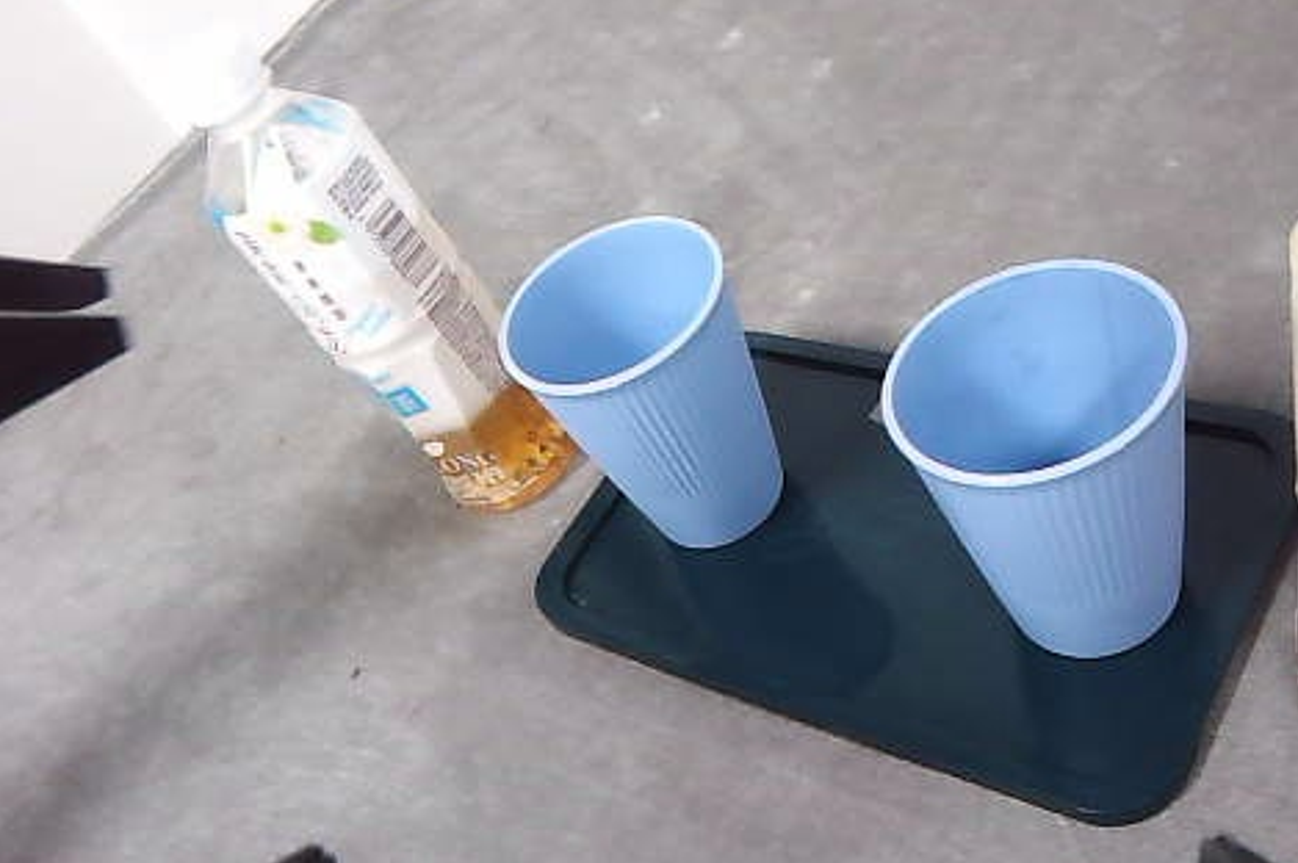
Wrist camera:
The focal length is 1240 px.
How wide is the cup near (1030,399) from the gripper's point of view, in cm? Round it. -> 8 centimetres.
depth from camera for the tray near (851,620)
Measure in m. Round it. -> 0.45 metres.
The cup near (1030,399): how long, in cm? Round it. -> 12 centimetres.
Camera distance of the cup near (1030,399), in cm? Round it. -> 40 centimetres.
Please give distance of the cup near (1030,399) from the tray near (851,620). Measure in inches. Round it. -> 4 inches.
